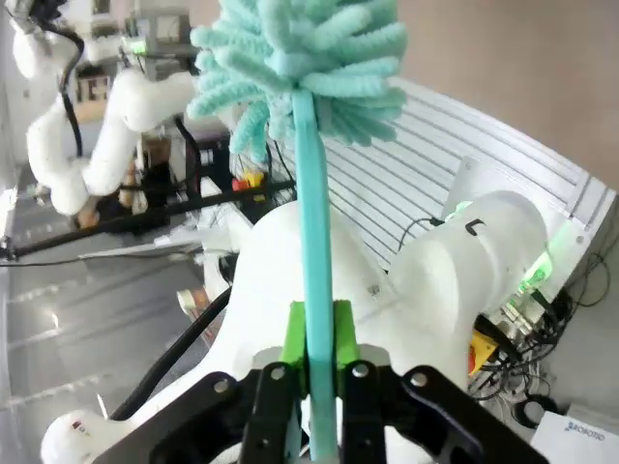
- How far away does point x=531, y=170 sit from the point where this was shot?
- The range from the camera to point x=531, y=170 is 42 cm.
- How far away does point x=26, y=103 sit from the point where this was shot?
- The range from the camera to point x=26, y=103 is 433 cm.
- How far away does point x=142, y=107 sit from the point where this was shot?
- The range from the camera to point x=142, y=107 is 72 cm.
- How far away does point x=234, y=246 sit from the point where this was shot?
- The range from the camera to point x=234, y=246 is 109 cm.
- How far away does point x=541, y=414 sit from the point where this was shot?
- The range from the camera to point x=541, y=414 is 112 cm.
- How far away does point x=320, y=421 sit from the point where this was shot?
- The range from the camera to point x=320, y=421 is 12 cm.
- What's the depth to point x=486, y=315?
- Seen from the camera, point x=486, y=315 lies at a depth of 49 cm.
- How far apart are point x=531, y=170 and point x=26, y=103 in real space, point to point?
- Point x=531, y=170 and point x=26, y=103 sit about 694 cm from each other.
